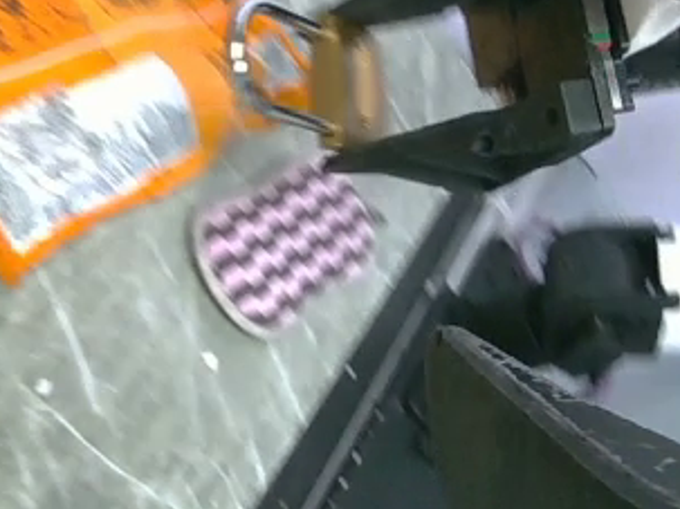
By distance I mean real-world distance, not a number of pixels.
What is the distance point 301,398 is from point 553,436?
0.452 meters

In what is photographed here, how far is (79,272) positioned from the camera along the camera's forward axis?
46.2cm

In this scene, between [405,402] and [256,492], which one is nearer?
[256,492]

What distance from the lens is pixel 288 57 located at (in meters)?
0.568

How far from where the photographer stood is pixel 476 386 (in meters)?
0.125

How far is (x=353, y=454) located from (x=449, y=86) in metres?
0.358

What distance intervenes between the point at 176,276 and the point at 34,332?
9.8 centimetres

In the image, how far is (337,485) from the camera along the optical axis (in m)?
0.541

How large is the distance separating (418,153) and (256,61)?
0.221m

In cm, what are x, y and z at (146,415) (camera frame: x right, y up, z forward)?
(-10.3, -8.7, 46.3)

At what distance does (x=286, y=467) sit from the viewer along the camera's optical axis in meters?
0.521

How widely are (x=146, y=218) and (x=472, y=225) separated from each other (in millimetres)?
315

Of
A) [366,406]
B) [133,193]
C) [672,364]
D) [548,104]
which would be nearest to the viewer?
[548,104]

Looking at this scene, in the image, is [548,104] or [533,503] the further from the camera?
[548,104]

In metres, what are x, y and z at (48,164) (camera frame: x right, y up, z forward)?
(-0.146, 0.045, 0.426)

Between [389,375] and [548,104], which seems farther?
[389,375]

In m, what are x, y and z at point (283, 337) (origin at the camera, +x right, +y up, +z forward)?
(-0.036, -0.051, 0.549)

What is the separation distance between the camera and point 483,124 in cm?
34.4

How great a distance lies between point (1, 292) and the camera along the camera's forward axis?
426mm

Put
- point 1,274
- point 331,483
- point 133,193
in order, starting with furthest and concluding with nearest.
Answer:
point 331,483 → point 133,193 → point 1,274

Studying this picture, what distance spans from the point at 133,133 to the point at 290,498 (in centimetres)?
23.0

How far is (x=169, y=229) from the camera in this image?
514 millimetres

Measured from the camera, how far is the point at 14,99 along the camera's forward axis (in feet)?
1.409
